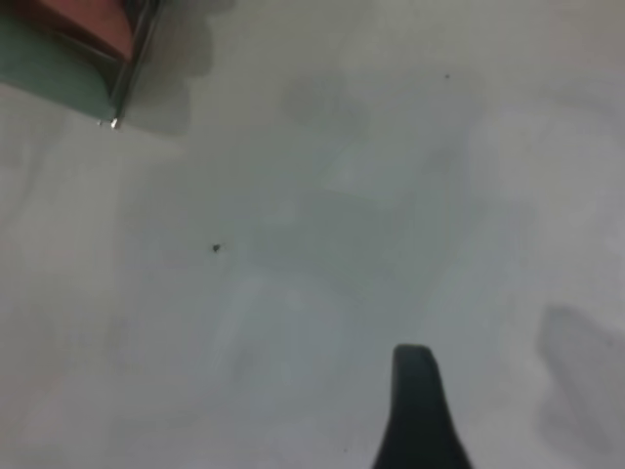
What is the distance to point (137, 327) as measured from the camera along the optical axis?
343 mm

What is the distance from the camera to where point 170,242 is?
0.34 metres

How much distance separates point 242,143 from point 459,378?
0.17 m

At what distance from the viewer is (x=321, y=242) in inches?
11.66

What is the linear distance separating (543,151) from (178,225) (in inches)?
7.69

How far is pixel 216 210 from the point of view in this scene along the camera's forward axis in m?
0.33

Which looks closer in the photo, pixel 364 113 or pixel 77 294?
pixel 364 113

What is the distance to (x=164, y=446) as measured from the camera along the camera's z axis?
0.33 meters

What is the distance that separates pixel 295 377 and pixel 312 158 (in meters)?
0.11

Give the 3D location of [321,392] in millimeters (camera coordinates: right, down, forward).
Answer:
(7, 74, 287)

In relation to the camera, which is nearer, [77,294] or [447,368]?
[447,368]

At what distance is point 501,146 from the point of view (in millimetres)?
263

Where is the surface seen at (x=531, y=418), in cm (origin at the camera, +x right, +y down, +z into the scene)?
(9.1, 7.3, 24.4)

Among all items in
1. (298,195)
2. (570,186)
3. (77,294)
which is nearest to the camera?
(570,186)

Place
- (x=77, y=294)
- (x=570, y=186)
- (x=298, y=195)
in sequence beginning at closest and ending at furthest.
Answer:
(x=570, y=186), (x=298, y=195), (x=77, y=294)

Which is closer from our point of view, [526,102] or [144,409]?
[526,102]

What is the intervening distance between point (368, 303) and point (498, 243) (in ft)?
0.21

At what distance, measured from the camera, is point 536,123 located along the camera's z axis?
258mm

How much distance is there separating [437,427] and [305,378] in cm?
20.4

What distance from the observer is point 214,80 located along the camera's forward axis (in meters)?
0.34

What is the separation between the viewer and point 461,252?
0.27 metres

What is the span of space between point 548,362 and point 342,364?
9.1 centimetres

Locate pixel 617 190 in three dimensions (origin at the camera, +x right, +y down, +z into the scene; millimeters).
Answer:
(124, -20, 240)
